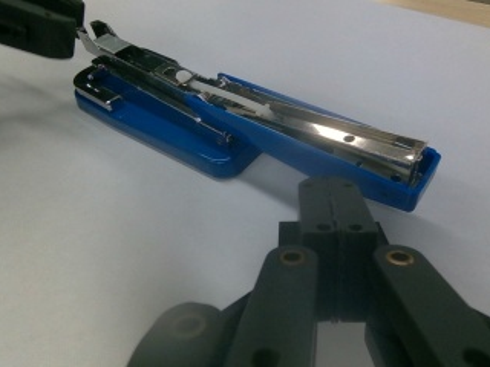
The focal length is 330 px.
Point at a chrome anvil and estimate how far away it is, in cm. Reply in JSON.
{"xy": [213, 120], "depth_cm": 15.7}
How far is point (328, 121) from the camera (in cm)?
13.3
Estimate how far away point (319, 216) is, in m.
0.08
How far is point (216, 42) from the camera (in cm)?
25.7
